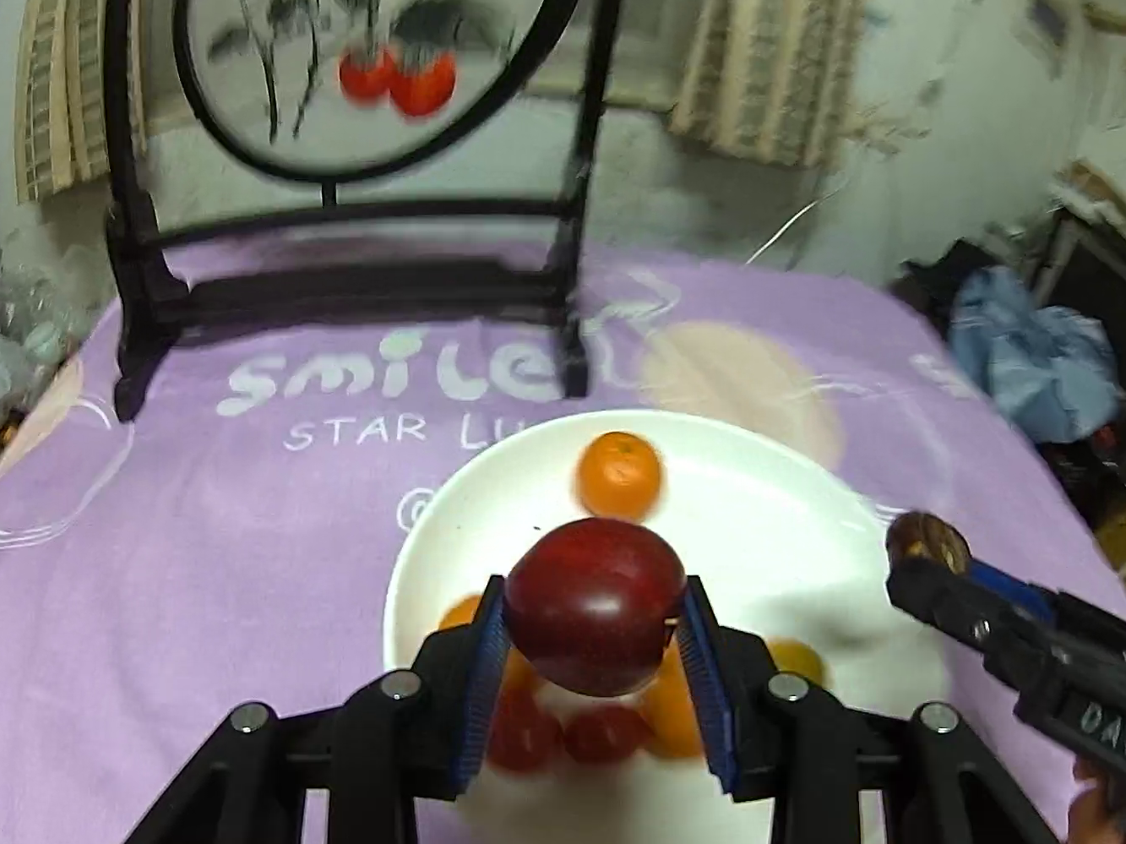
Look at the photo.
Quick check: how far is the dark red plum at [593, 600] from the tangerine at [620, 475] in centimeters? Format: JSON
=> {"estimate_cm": 14.5}
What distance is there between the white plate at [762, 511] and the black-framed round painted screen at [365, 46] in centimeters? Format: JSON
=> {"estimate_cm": 35.9}
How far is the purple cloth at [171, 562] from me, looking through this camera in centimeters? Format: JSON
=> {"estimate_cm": 19.6}
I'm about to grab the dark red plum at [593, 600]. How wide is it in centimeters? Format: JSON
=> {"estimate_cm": 3.8}
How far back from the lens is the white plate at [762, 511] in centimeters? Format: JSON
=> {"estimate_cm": 28.1}
